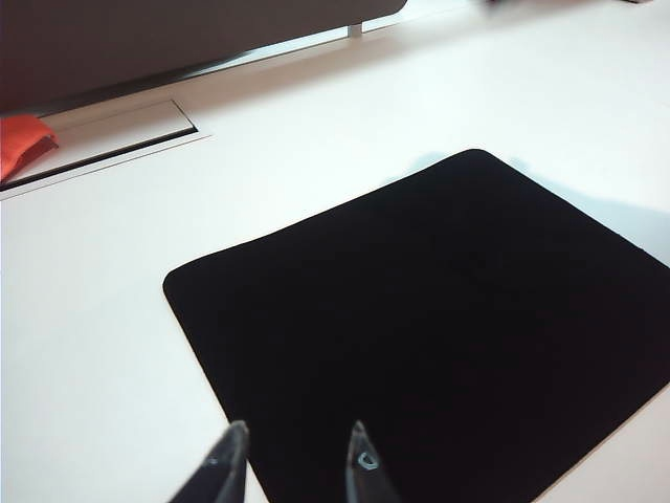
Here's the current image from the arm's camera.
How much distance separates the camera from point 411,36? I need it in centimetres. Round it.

around 78 cm

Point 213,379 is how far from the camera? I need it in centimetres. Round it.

around 33 cm

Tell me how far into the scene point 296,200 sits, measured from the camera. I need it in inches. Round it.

around 19 in

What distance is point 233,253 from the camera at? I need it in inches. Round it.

around 17 in

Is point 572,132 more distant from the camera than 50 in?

no

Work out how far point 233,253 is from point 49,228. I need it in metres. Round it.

around 0.19 m

